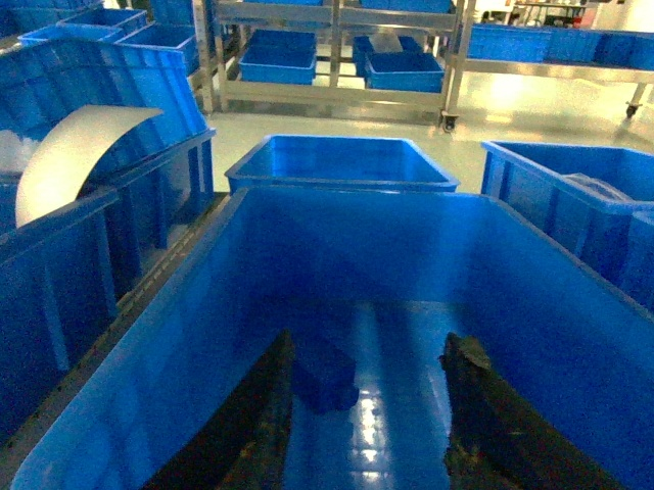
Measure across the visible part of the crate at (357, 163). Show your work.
Physical size ≈ 31.9 cm
Opposite edges: (236, 163), (434, 163)
Apparent size = 434 - 236 = 198 px
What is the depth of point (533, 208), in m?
0.71
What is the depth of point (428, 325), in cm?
52.1
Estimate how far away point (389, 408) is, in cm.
39.8
